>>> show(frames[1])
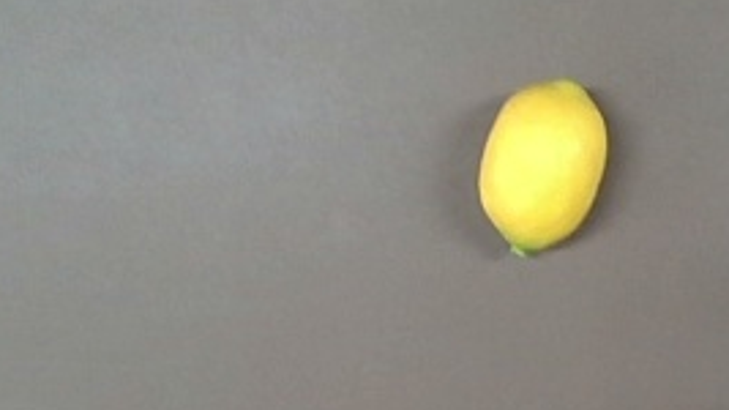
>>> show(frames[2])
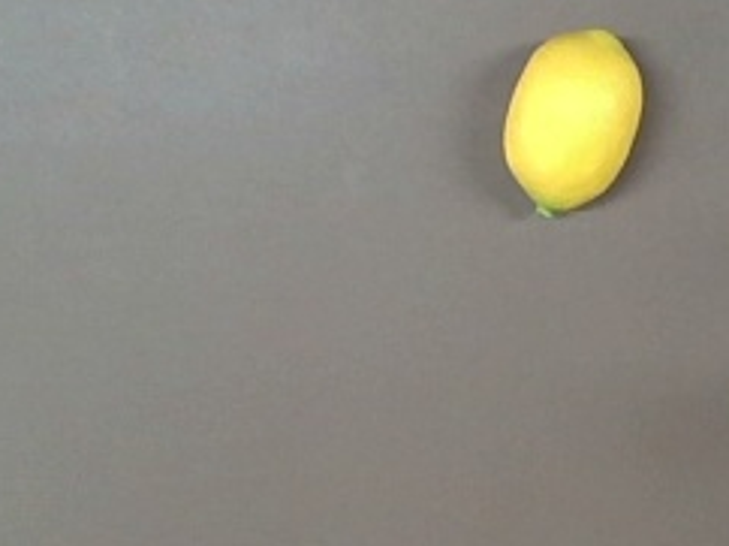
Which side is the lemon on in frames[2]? right
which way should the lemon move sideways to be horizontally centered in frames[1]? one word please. left
